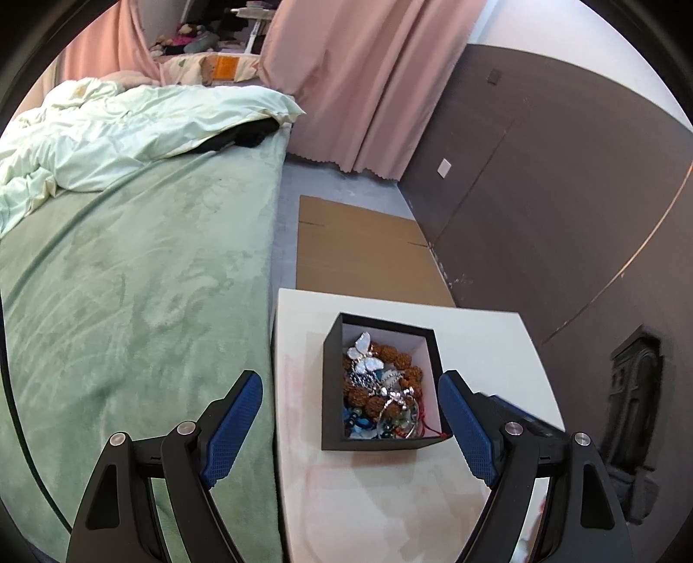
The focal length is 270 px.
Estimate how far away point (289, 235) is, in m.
1.07
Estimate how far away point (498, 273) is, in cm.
90.9
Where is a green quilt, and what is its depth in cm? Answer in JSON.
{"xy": [135, 290], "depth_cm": 23.9}
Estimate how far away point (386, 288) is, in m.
1.05
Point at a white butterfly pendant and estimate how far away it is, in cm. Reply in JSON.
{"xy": [359, 352], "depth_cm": 26.3}
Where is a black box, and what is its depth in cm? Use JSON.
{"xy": [417, 341], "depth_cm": 27.3}
